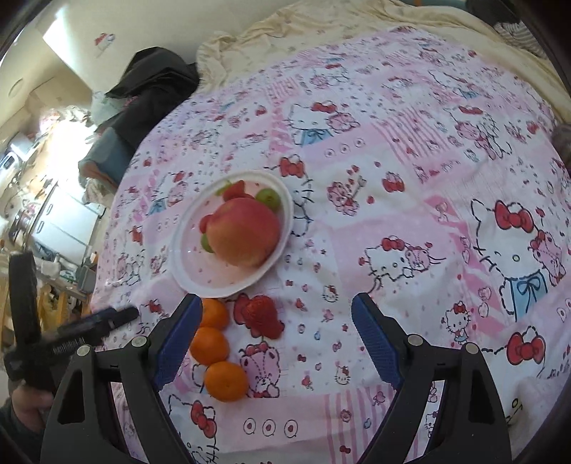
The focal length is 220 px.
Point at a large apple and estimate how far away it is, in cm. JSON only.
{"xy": [243, 235], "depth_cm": 22.9}
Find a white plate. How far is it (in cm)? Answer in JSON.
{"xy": [189, 271], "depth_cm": 29.8}
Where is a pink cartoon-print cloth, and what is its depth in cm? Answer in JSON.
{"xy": [410, 228], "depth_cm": 19.4}
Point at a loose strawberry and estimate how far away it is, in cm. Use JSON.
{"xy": [262, 316], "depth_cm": 20.6}
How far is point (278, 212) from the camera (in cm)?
27.8
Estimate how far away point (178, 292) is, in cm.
28.7
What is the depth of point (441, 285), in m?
0.15
